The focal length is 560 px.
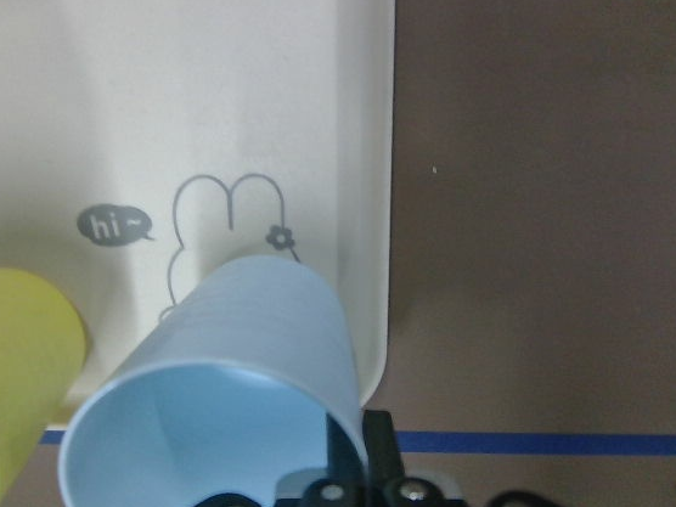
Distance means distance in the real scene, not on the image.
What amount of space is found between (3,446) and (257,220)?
120mm

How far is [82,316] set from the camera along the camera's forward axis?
0.808 feet

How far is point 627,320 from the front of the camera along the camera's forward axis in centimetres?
25.0

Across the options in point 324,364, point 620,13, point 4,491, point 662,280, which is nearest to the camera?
point 324,364

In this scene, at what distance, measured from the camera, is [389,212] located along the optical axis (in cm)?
23.6

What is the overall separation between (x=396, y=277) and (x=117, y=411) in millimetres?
126

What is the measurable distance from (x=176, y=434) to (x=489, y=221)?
0.485 ft

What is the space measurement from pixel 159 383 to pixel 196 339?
5.4cm

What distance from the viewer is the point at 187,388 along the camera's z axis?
0.647 feet

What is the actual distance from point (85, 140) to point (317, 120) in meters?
0.096

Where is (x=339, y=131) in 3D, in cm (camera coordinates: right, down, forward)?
(0.1, -5.0, 22.8)

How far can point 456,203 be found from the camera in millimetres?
237

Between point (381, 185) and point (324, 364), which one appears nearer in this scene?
point (324, 364)

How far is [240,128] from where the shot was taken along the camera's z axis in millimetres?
228

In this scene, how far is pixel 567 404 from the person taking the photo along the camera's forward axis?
0.851ft

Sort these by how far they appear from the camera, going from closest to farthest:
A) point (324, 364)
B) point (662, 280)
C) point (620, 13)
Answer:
1. point (324, 364)
2. point (620, 13)
3. point (662, 280)

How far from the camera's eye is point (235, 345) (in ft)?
0.465

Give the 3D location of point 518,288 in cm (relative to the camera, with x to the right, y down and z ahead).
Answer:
(7.8, 1.5, 24.6)

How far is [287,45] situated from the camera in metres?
0.220

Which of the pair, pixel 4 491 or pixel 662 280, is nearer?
pixel 4 491

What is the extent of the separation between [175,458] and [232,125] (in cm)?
12.7

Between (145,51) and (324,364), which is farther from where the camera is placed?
(145,51)

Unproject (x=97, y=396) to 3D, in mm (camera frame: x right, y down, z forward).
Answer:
(-61, 36, 142)
